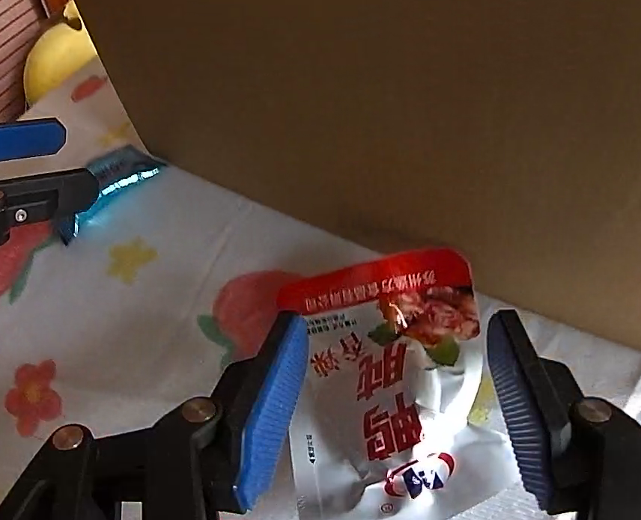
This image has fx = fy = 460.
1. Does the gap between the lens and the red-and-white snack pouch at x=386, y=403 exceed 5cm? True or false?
true
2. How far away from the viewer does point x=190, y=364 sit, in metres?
I'd say 0.150m.
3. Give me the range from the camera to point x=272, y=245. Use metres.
The depth is 0.170m.
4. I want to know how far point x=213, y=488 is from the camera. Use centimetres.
Roughly 6.9cm.
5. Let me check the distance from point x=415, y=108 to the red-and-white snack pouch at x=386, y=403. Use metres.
I get 0.068m.
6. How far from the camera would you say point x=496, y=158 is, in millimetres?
I'd say 88mm.
